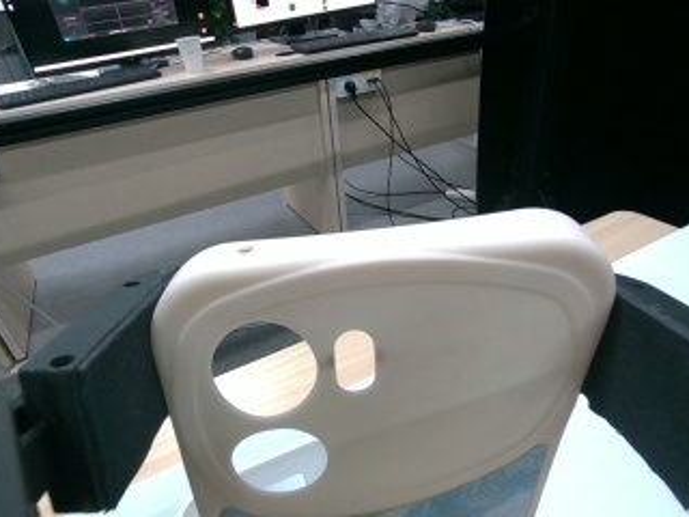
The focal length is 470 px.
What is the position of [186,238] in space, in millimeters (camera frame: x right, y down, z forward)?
(-726, -94, 2125)

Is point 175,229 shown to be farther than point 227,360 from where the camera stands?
Yes

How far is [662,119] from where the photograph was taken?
111.4 cm

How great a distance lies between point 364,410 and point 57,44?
6.188 ft

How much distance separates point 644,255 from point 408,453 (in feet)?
1.816

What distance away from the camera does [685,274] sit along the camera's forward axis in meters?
0.498

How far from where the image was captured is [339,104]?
5.325 ft

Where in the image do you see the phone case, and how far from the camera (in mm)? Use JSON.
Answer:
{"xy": [388, 356], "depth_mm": 82}

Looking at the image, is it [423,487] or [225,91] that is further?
[225,91]

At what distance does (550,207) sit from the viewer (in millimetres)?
1505

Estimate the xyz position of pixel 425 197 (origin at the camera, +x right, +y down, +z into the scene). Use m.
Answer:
(0.375, -0.287, 2.189)

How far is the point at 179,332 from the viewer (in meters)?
0.076

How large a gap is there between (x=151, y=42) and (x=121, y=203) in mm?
632

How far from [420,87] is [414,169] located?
2.406 feet

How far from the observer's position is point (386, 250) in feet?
0.248

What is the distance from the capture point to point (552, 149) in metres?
1.410

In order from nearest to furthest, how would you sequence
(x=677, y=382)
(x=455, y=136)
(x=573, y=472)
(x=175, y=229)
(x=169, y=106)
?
(x=677, y=382) < (x=573, y=472) < (x=169, y=106) < (x=455, y=136) < (x=175, y=229)

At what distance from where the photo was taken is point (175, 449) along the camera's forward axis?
15.07 inches
